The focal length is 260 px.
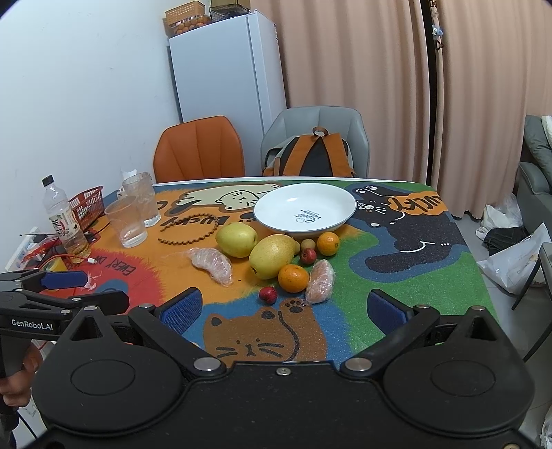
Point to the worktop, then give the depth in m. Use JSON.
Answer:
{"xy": [431, 276], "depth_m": 0.352}

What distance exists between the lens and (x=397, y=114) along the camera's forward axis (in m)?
1.471

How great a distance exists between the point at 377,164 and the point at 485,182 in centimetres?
90.3

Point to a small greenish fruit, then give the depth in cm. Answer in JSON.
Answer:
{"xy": [307, 244], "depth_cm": 42.8}

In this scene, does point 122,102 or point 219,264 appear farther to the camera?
point 122,102

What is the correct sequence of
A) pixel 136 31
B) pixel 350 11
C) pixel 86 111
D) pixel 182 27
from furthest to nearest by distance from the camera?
pixel 350 11, pixel 182 27, pixel 136 31, pixel 86 111

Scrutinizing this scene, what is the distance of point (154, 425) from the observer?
1.33 inches

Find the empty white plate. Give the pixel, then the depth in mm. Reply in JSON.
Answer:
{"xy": [305, 208], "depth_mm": 564}

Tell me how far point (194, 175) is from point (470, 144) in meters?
1.809

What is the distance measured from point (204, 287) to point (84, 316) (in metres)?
0.338

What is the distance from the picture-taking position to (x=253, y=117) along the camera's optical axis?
4.134ft

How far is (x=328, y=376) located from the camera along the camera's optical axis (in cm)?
5.4

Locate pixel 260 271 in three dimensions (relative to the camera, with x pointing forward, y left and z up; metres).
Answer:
(0.372, 0.033, -0.064)

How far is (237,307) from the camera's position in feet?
1.161

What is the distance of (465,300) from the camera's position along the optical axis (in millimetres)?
297

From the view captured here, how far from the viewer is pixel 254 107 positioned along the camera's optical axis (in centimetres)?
123.1

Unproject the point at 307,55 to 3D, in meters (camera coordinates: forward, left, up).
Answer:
(1.406, -0.157, 1.121)

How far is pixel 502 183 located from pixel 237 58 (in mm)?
2062

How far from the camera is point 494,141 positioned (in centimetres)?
131.1

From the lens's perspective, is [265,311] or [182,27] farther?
[182,27]
